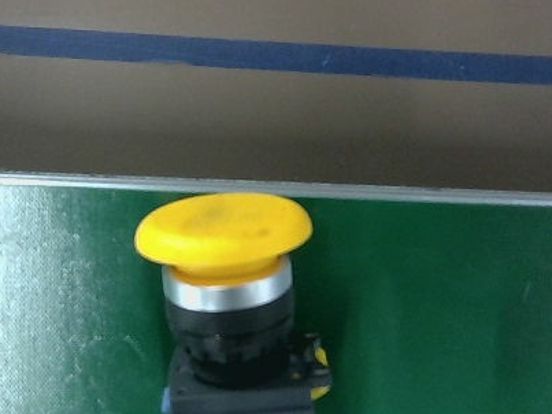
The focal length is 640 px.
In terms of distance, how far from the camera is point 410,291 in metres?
0.172

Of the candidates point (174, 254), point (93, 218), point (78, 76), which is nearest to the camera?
point (174, 254)

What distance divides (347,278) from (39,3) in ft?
0.484

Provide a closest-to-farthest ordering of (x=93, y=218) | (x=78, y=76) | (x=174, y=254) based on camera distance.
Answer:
1. (x=174, y=254)
2. (x=93, y=218)
3. (x=78, y=76)

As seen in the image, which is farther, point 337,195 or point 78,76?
point 78,76

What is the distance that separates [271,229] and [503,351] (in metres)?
0.076

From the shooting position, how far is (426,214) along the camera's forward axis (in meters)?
0.169

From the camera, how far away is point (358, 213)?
0.552 feet

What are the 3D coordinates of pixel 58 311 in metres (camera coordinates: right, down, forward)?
(-0.058, 0.028, 0.166)

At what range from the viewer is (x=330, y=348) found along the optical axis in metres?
0.173

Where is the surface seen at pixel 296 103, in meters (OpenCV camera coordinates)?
(0.007, -0.038, 0.233)

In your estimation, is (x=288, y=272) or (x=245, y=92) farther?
(x=245, y=92)

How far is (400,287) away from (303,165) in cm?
7.7

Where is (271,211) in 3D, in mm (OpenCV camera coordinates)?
(-1, 1, 154)

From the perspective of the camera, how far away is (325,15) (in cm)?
23.0

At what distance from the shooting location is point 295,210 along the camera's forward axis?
0.512 feet

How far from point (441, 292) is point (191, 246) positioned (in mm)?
71

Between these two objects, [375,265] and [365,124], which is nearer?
[375,265]

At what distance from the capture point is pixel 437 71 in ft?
0.769

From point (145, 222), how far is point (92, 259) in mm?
23

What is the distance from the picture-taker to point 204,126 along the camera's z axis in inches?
9.12

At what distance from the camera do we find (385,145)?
237 mm

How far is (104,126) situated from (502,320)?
5.79 inches
